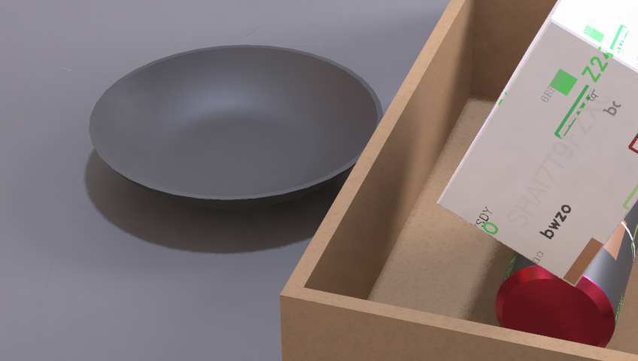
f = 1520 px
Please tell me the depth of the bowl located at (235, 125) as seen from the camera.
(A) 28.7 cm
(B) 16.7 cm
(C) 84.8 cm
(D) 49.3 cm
(C)
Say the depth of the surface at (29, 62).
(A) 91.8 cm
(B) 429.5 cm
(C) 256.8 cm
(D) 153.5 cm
(A)
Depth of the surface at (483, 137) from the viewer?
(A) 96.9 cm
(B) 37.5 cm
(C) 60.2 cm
(C)
